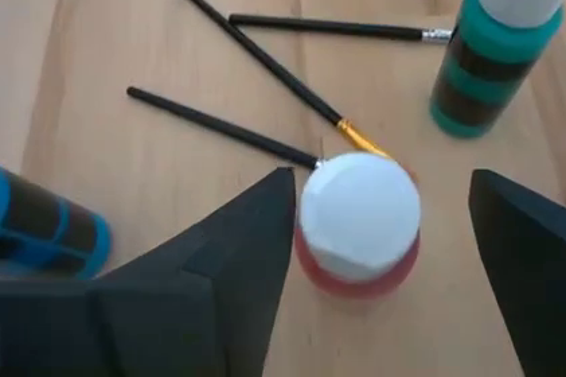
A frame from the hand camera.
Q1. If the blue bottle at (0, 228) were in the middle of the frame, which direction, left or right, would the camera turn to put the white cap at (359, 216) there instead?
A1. right

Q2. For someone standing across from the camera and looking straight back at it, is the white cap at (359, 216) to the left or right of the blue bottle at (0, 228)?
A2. left

